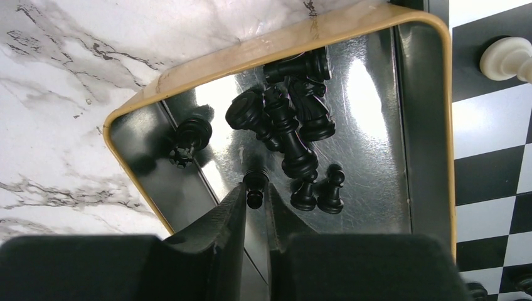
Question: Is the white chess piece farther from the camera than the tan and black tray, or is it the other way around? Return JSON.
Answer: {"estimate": "tan and black tray"}

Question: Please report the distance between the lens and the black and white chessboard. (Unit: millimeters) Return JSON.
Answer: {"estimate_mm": 120}

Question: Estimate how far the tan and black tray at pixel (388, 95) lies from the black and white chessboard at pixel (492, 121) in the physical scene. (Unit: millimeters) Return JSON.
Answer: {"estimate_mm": 46}

